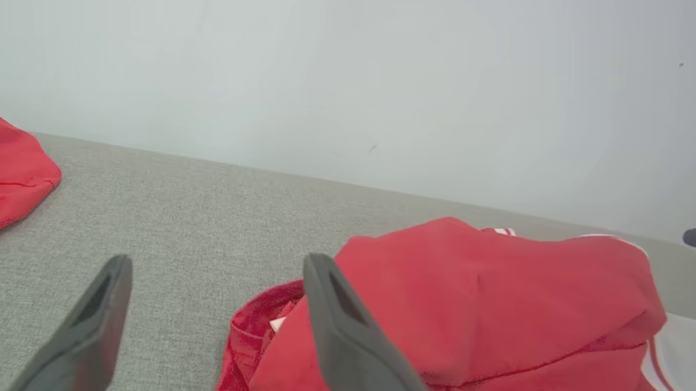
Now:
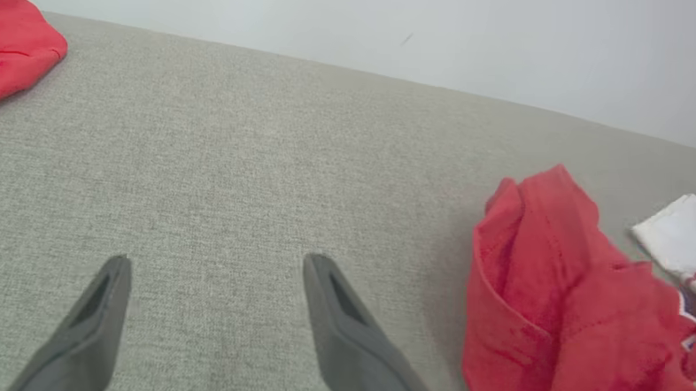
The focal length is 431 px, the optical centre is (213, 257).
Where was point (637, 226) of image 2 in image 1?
hidden
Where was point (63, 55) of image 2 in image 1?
[57, 183]
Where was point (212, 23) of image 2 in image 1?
[196, 136]
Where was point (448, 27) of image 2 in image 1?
[408, 137]
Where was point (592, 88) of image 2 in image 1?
[548, 184]
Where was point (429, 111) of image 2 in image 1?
[386, 224]
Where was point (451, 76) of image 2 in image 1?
[416, 177]
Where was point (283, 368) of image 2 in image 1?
out of view
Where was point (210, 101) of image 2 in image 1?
[185, 224]
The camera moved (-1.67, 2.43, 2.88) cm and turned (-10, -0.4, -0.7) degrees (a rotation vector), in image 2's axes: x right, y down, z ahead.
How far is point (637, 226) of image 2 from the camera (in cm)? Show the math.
Same point in image 1: hidden, so can't triangulate
Depth by eye ~ 27.2 cm
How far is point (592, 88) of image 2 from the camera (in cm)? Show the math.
Same point in image 1: (548, 184)
Lens distortion: too large to triangulate
Depth by eye ~ 59.3 cm
